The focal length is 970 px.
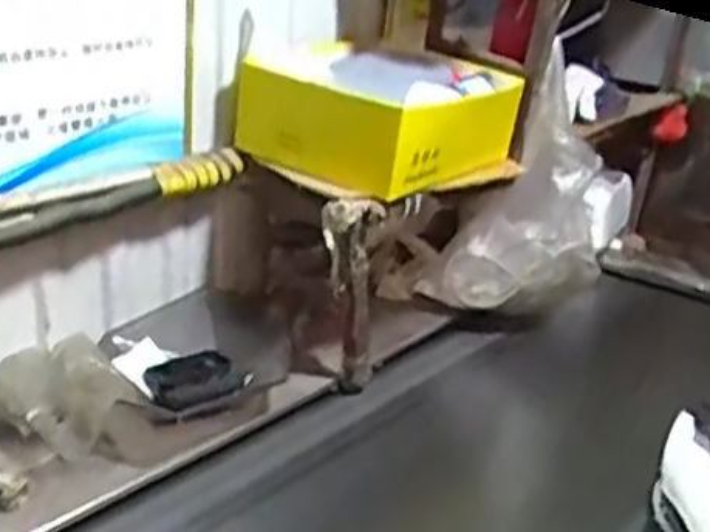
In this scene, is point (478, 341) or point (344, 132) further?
point (478, 341)

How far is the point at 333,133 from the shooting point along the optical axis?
1.133 meters

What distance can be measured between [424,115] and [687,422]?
473 millimetres

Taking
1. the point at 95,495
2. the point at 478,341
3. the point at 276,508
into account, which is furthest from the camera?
the point at 478,341

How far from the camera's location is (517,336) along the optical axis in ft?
4.541

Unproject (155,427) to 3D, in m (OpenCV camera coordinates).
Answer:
(-0.230, 0.186, 1.111)

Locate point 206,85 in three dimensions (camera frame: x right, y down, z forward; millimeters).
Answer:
(-191, -232, 1240)

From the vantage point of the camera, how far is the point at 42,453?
1080mm

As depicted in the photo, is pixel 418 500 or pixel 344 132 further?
pixel 418 500

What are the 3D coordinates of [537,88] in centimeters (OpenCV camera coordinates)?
(24.7, -24.0, 131.6)

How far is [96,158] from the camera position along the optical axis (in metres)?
1.068

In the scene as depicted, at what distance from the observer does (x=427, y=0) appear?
1.342 metres

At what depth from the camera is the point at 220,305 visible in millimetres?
1311

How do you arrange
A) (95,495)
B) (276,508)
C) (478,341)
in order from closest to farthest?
(95,495) → (276,508) → (478,341)

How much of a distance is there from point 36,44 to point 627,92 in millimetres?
800

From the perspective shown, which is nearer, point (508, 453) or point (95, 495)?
point (95, 495)

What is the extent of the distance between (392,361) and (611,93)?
1.605 feet

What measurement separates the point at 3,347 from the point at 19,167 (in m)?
0.224

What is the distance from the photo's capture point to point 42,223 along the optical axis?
106.2 centimetres

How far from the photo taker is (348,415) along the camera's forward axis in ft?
4.201

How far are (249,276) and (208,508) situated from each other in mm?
320

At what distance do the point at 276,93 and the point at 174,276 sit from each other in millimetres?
291

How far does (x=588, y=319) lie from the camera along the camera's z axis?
139.3 centimetres
